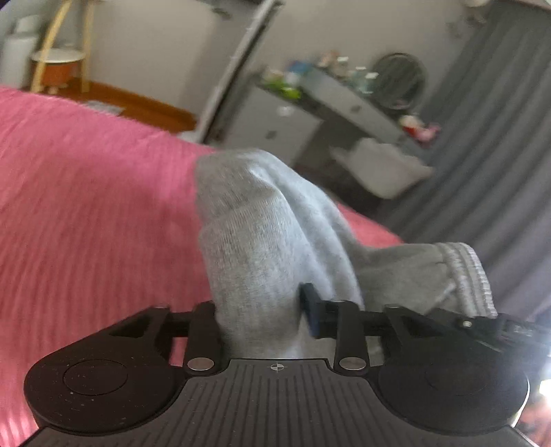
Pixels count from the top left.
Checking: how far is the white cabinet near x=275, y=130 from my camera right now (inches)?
53.7 inches or so.
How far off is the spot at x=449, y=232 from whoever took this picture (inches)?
The camera is 50.3 inches from the spot at x=449, y=232.
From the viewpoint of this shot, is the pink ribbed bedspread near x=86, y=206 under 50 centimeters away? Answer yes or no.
Yes.
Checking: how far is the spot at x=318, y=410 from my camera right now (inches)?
Estimated at 1.8 inches.
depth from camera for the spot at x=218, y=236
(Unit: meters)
Its depth is about 0.115 meters.
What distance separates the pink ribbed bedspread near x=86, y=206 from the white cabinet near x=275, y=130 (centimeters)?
Roughly 126.1 centimeters in a straight line.
